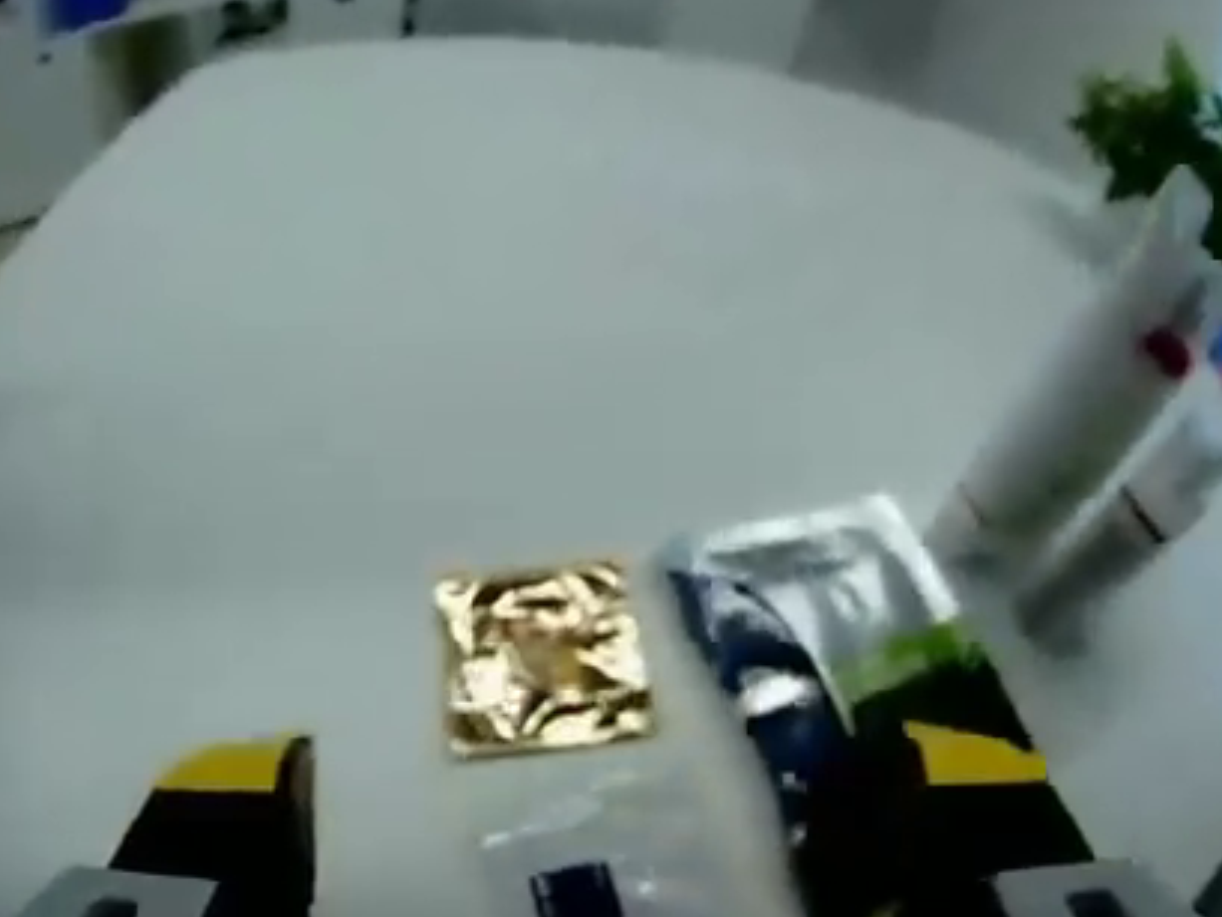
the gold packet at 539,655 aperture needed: 6 cm.
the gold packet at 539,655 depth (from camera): 19 cm.
